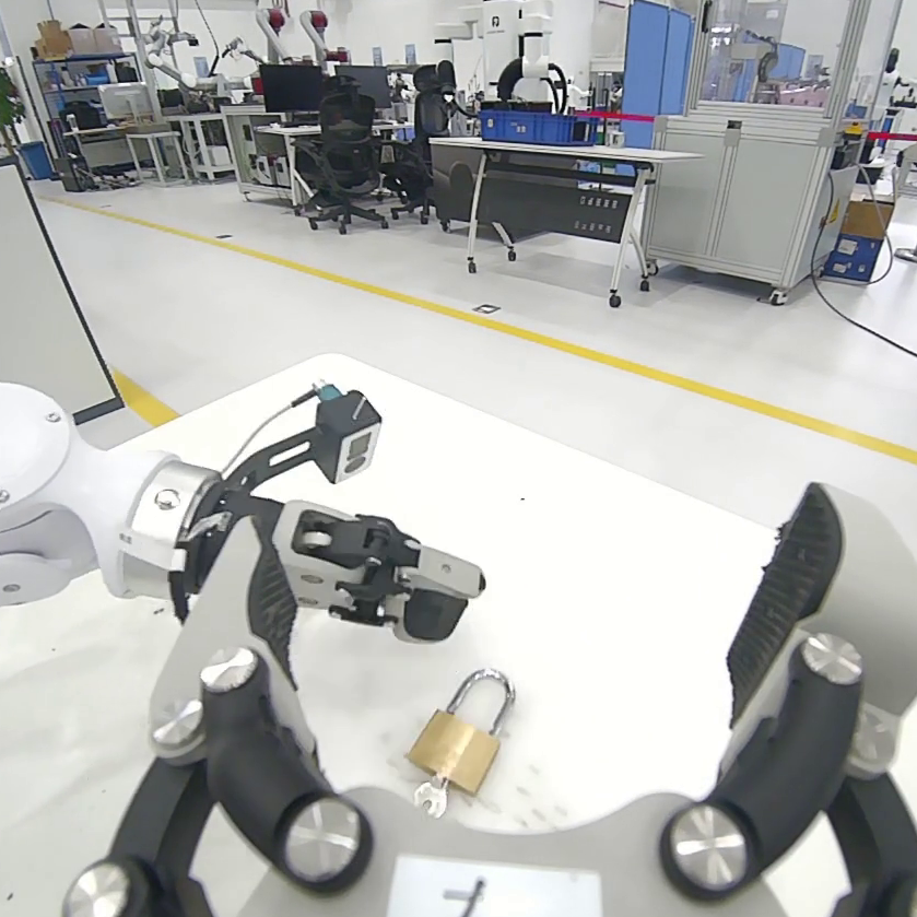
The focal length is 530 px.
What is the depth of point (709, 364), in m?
2.41
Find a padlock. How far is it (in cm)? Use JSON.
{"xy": [454, 752], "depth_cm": 30.0}
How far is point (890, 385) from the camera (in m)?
2.22
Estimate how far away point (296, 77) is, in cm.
428.9
